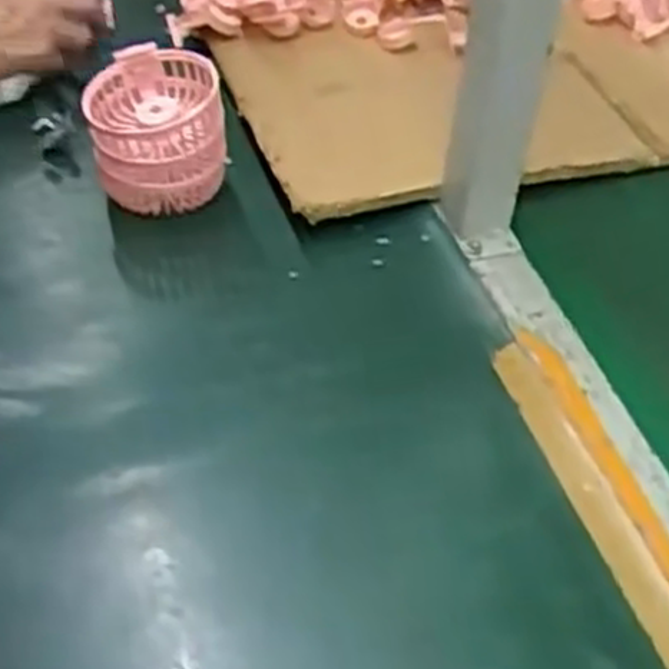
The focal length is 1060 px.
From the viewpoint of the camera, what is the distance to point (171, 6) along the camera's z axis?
2.825 feet

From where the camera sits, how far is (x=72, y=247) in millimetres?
698

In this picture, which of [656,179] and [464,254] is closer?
[464,254]

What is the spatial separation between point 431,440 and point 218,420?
4.93 inches

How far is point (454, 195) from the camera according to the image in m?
0.726

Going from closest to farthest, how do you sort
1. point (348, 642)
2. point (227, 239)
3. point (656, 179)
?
1. point (348, 642)
2. point (227, 239)
3. point (656, 179)

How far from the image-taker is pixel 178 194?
710mm

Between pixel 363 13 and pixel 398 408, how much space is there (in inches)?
14.65

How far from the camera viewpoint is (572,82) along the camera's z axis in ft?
2.733

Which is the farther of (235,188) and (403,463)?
(235,188)

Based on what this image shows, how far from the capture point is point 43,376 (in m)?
0.618

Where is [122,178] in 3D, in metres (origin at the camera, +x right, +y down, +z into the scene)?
(-0.138, -0.101, 0.691)

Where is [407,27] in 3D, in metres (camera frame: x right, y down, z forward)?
(0.056, -0.236, 0.844)

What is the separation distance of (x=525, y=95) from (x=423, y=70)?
0.584 ft

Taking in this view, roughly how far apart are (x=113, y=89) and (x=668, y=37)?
461 mm

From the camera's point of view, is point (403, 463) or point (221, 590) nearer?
point (221, 590)

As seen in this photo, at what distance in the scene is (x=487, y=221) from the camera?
2.387 ft

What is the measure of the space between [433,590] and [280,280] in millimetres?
233

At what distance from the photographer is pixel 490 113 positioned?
2.219ft

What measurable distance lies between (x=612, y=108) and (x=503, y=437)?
0.313m

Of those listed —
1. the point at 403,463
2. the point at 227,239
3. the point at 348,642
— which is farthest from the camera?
the point at 227,239

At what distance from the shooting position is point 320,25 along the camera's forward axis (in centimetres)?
84.5

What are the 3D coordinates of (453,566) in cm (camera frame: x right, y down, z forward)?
(6.3, 12.4, 55.8)
